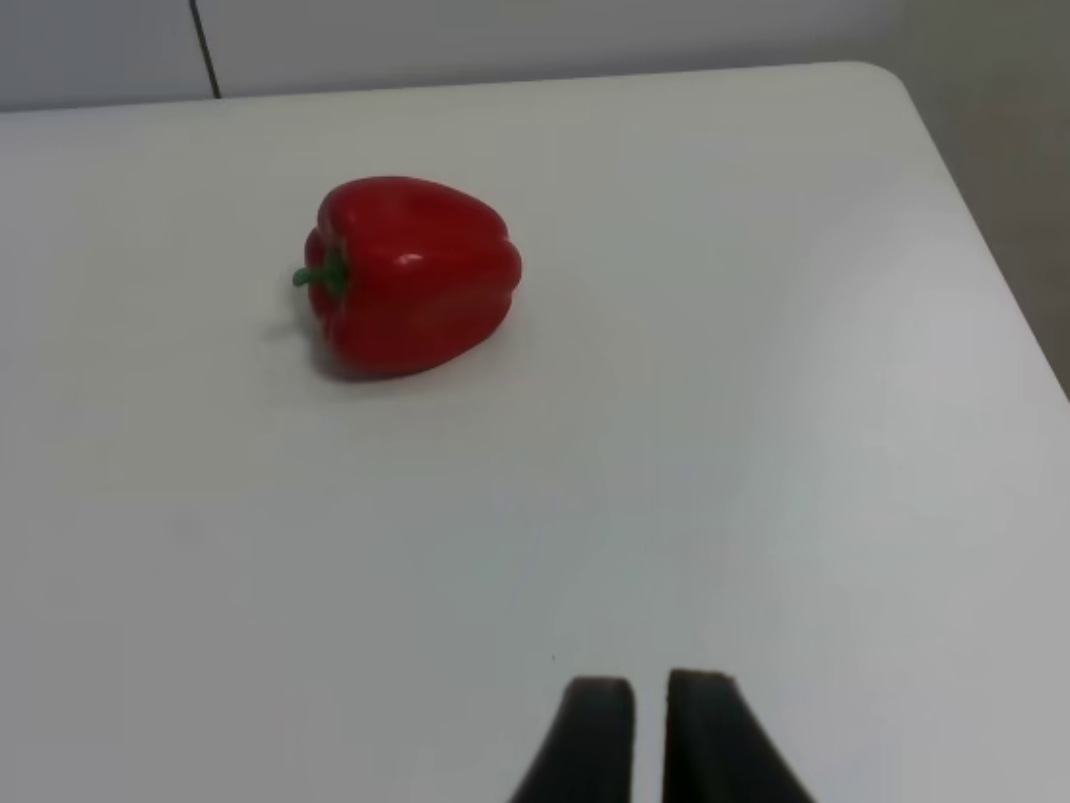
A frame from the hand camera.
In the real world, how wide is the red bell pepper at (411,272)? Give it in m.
around 0.090 m

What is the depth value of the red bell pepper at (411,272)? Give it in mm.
around 483 mm

